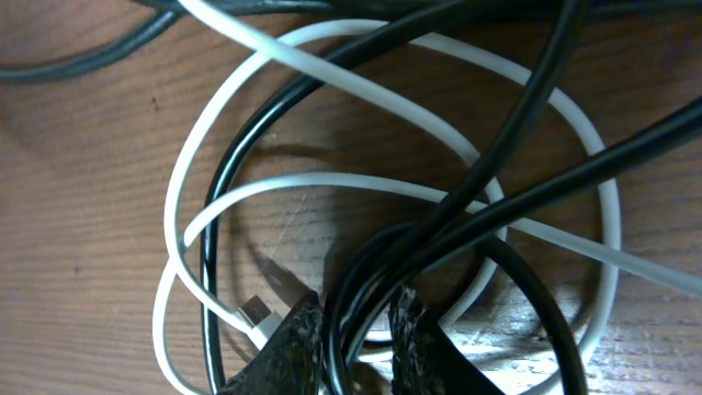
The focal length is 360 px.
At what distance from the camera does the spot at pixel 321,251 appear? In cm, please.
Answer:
10.0 cm.
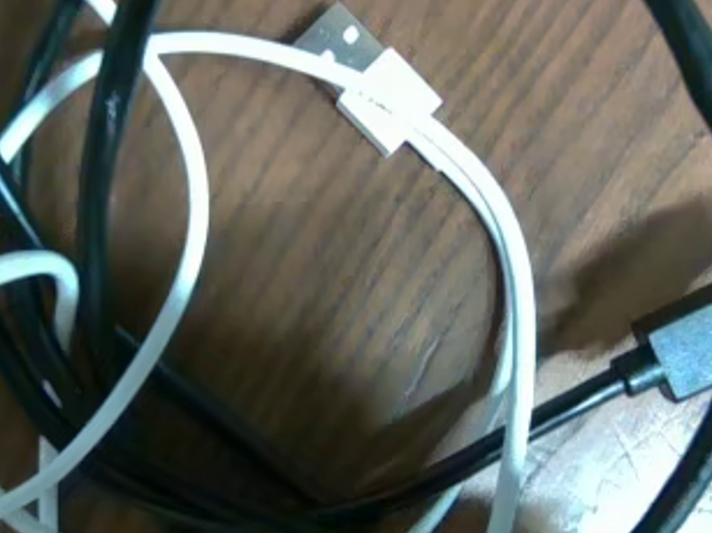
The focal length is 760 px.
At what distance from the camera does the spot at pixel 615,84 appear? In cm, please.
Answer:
14.7 cm.
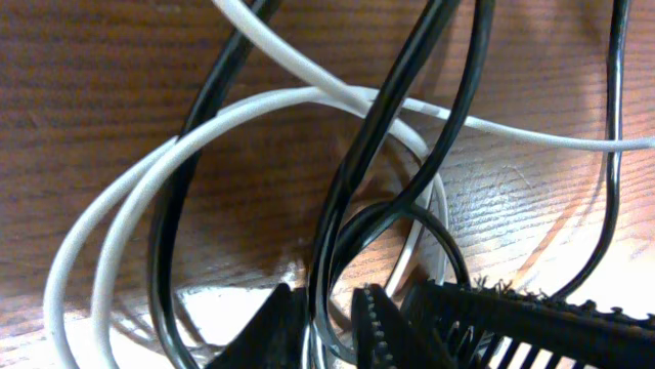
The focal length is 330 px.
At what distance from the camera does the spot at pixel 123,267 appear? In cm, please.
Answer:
7.9 cm.
